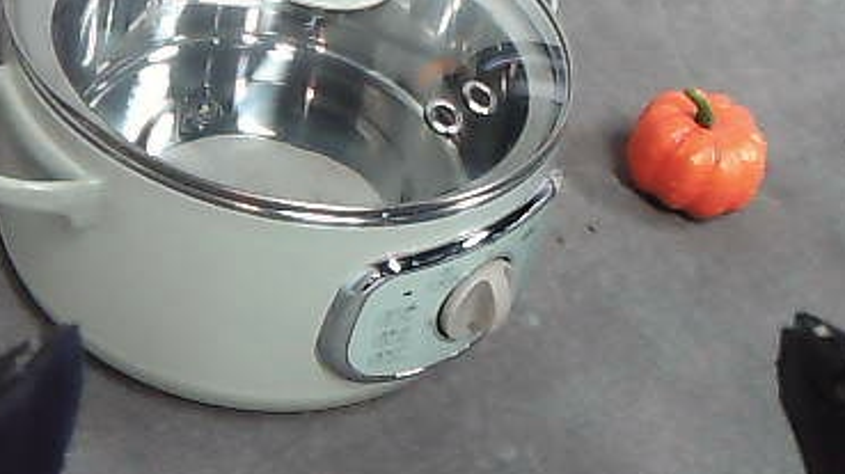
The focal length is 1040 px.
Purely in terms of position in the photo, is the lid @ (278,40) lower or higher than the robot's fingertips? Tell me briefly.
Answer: The lid @ (278,40) is higher in the photo.
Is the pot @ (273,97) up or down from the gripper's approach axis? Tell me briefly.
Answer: Move down.
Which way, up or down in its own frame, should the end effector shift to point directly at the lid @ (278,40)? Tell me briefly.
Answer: Move the gripper down.
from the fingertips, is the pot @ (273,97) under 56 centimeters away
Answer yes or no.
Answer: yes
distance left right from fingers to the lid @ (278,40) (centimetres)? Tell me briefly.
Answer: 8.1 centimeters left, more or less.
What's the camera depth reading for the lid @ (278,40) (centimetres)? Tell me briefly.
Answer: Estimated at 53.7 centimeters.
